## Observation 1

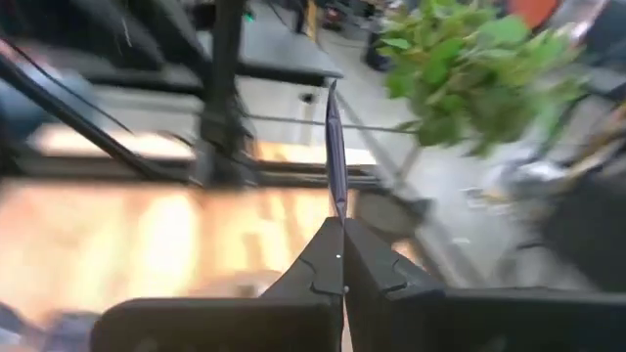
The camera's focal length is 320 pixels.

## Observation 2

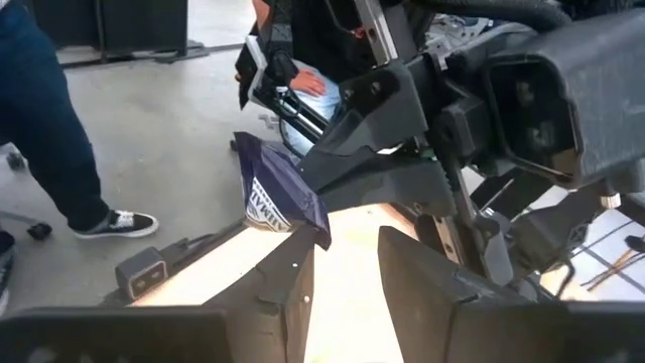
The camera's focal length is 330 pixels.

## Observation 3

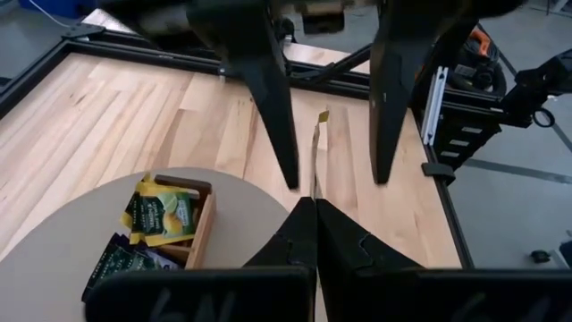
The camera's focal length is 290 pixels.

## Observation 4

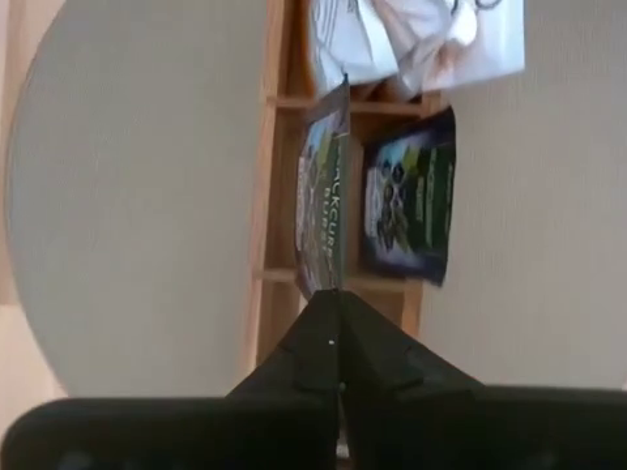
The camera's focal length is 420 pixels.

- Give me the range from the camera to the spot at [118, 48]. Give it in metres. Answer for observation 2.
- 2.04 metres.
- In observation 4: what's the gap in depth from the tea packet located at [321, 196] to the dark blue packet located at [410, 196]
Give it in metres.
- 0.05 metres.
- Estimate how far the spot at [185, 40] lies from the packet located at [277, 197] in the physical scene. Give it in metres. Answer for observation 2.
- 2.62 metres.
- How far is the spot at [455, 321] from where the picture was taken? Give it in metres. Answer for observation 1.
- 0.04 metres.
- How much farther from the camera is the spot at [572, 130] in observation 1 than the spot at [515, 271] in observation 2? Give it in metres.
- 2.67 metres.
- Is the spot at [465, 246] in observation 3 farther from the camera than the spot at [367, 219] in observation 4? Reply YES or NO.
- YES.
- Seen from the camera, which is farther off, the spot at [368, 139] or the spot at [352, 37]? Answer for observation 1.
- The spot at [352, 37].
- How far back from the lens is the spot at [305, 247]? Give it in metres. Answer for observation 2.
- 0.09 metres.
